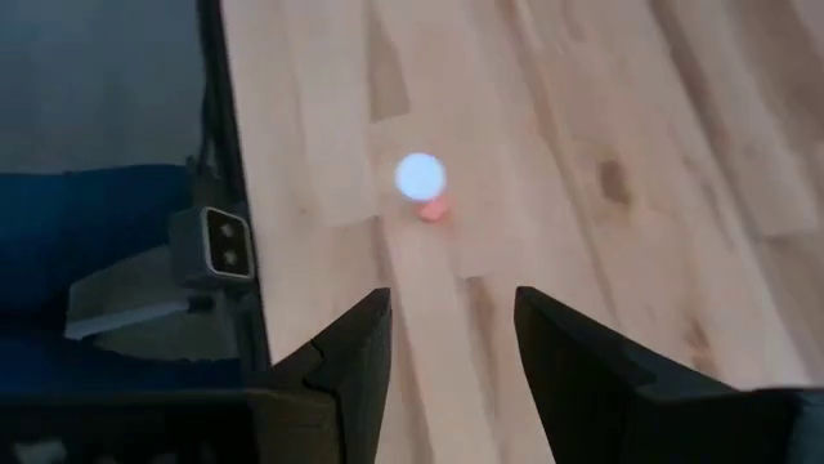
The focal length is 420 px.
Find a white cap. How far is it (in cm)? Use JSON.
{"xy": [419, 172], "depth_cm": 22.7}
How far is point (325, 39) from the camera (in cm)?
32.3
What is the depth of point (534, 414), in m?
0.25
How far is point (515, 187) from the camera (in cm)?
28.0
